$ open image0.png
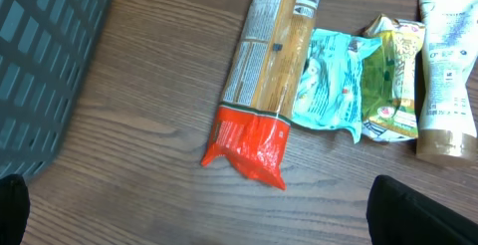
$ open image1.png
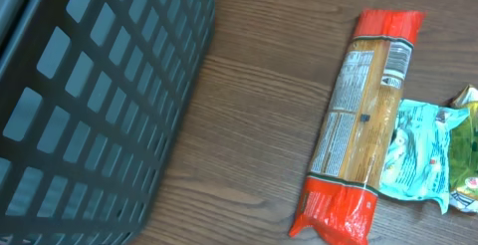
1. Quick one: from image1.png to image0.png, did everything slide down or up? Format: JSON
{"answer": "up"}
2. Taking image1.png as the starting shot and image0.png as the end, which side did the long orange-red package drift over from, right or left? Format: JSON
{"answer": "right"}
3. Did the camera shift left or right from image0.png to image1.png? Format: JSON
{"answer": "left"}
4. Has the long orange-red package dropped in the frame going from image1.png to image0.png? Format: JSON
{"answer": "no"}
